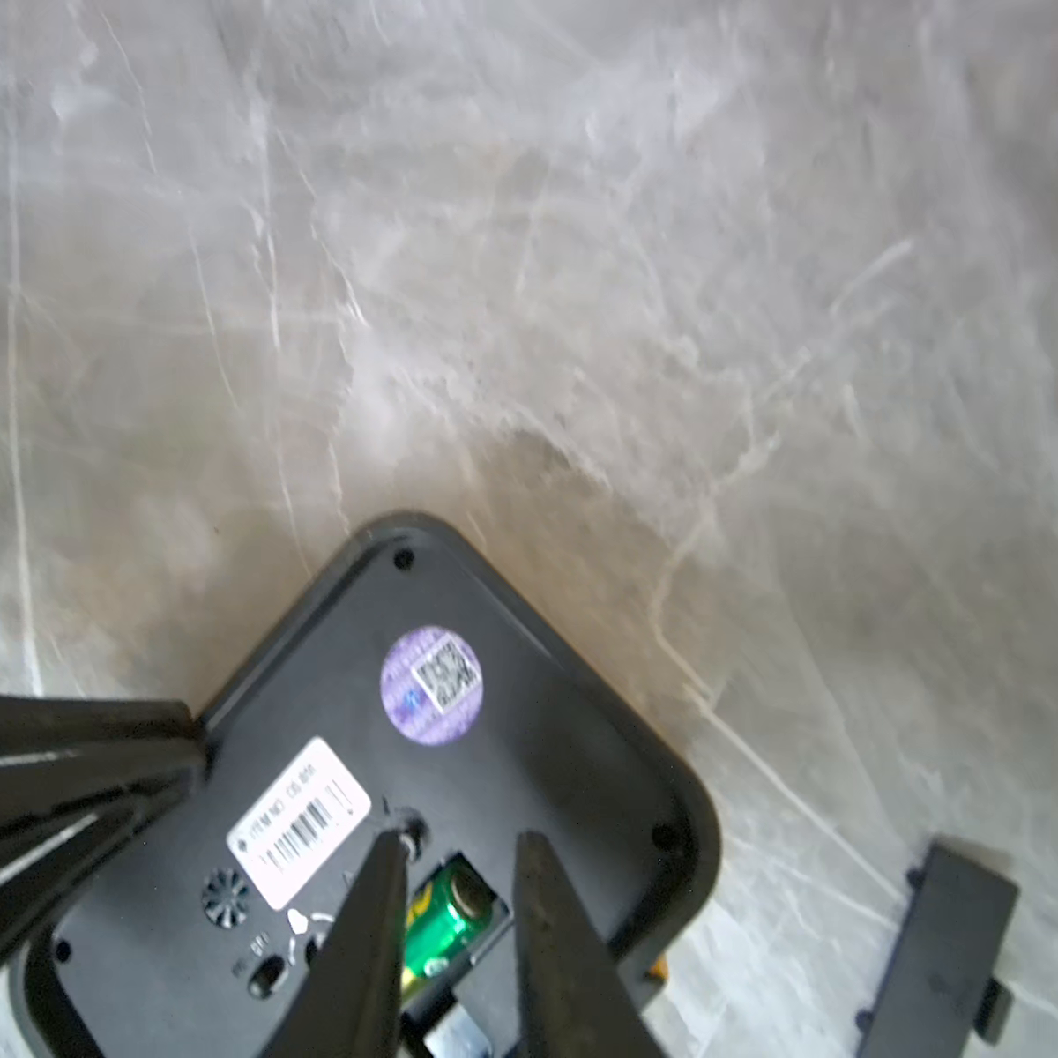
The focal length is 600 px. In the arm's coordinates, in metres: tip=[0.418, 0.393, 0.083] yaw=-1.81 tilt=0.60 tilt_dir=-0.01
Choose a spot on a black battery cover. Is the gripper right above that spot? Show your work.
Black battery cover: at (940, 952)
Spot straight below the gripper: (481, 797)
Gap right in the picture ≈ 0.107 m
Gap up in the picture ≈ -0.038 m
Picture right, in the arm's axes = (cos(yaw), sin(yaw)) = (cos(-1.81), sin(-1.81)) = (-0.237, -0.972)
Picture up, in the arm's axes = (-sin(yaw), cos(yaw)) = (0.972, -0.237)
Move = gap right * picture right + gap up * picture up = 0.107 * (-0.237, -0.972) + (-0.038) * (0.972, -0.237) = (-0.062, -0.095) m
Target = tip + move = (0.418, 0.393) + (-0.062, -0.095) = (0.356, 0.298) m
Distance to move = sqrt((-0.062)^2 + (-0.095)^2) = 0.113 m
Lined up (within 0.02 m)? 0.113 >= 0.02, so no
